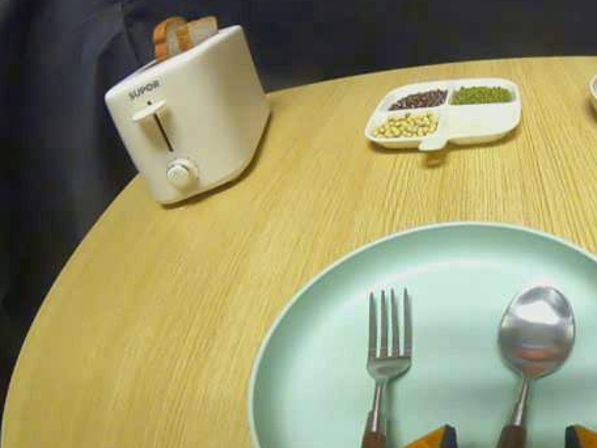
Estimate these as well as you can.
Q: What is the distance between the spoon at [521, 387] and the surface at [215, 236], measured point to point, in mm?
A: 299 mm.
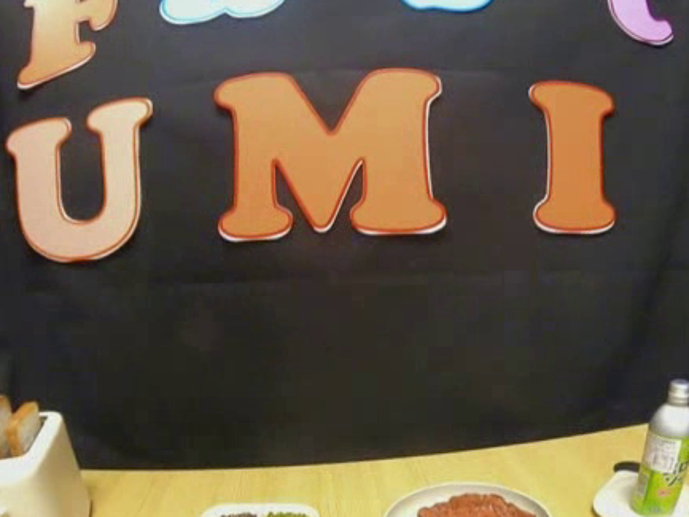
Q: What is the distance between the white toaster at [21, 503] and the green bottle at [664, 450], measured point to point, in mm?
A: 687 mm.
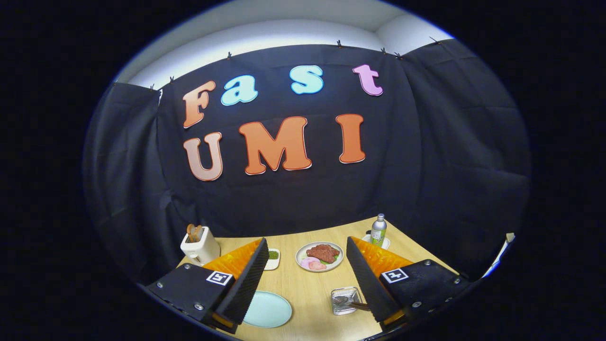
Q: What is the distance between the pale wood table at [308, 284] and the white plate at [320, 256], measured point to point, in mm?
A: 148 mm.
